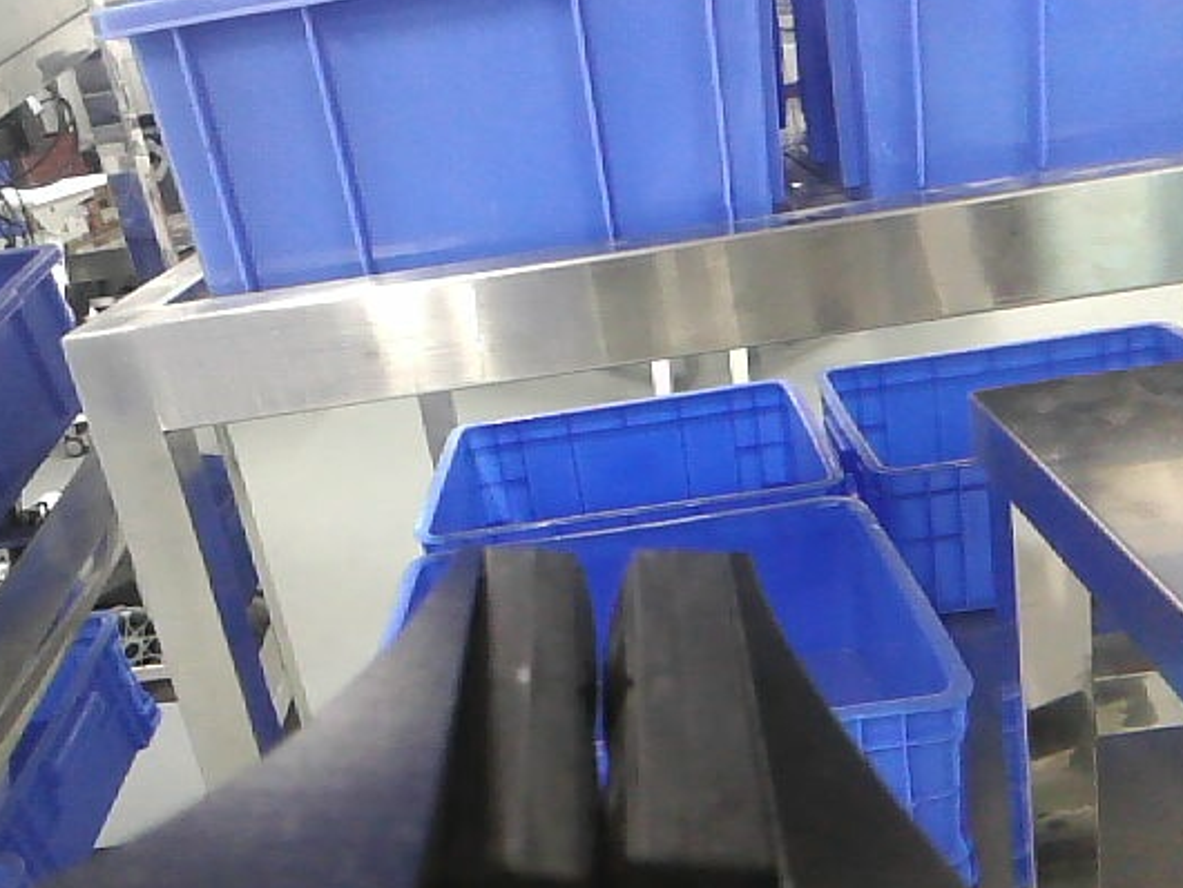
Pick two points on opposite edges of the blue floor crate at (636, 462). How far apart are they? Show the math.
Actual size: about 43.5 cm
Opposite edges: (432, 492), (821, 435)
Size in pixels = sqrt((821 - 432)^2 + (492 - 435)^2) = 393 px
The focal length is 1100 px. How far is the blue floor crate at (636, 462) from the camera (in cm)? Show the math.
Depth = focal length * actual size / size in pixels = 1100 * 43.5 / 393 = 121.8 cm
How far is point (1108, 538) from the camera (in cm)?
42.8
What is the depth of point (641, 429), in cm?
133.3
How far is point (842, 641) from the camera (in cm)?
100.3
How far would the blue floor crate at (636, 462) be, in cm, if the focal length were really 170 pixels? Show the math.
Depth = focal length * actual size / size in pixels = 170 * 43.5 / 393 = 18.8 cm
